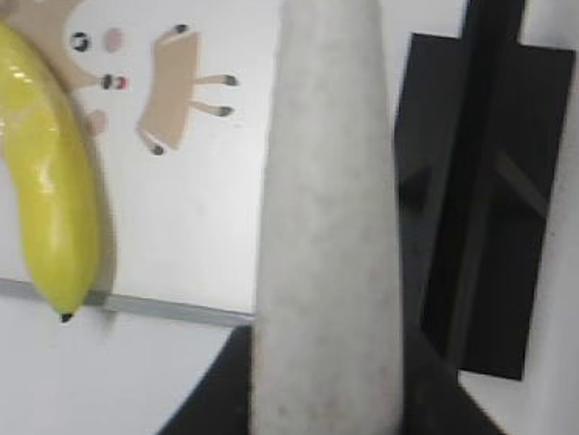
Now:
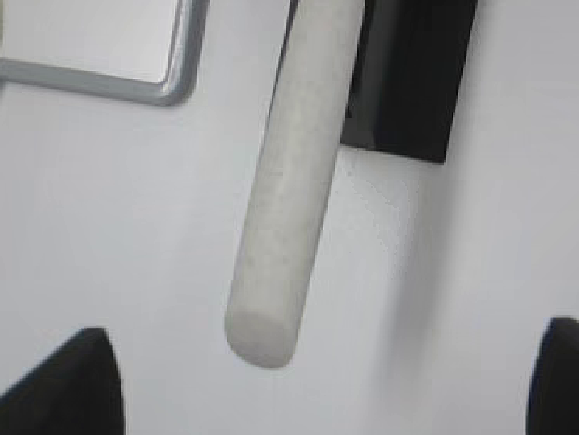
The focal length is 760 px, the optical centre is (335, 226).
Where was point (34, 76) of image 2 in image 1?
[146, 308]
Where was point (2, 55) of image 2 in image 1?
[116, 291]
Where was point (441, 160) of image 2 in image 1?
[520, 377]
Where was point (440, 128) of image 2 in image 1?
[518, 349]
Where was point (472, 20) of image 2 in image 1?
[542, 249]
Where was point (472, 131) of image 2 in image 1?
[549, 351]
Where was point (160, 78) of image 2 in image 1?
[258, 308]
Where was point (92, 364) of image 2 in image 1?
on the gripper
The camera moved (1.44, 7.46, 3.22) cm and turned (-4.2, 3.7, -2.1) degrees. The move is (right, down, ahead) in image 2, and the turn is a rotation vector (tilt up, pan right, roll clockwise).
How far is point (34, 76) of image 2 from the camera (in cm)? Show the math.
In image 1: (146, 308)
Lens distortion: small
Corrected for the turn = (146, 308) rotated by (4.2, -3.7, 2.1) degrees = (92, 245)
Parallax in y = 245 − 76 = 169 px
Pixels from centre = 245 − 226 = 19 px
Depth = (focal length × move down − pixels from centre × move ahead) ÷ parallax = (760 × 7.46 − 19 × 3.22) ÷ 169 = (5669.6 − 61.18) ÷ 169 = 5608.42 ÷ 169 = 33.2 cm
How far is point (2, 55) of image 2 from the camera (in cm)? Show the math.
In image 1: (116, 291)
Lens distortion: small
Corrected for the turn = (116, 291) rotated by (4.2, -3.7, 2.1) degrees = (61, 227)
Parallax in y = 227 − 55 = 172 px
Pixels from centre = 227 − 226 = 1 px
Depth = (focal length × move down − pixels from centre × move ahead) ÷ parallax = (760 × 7.46 − 1 × 3.22) ÷ 172 = (5669.6 − 3.22) ÷ 172 = 5666.38 ÷ 172 = 32.9 cm
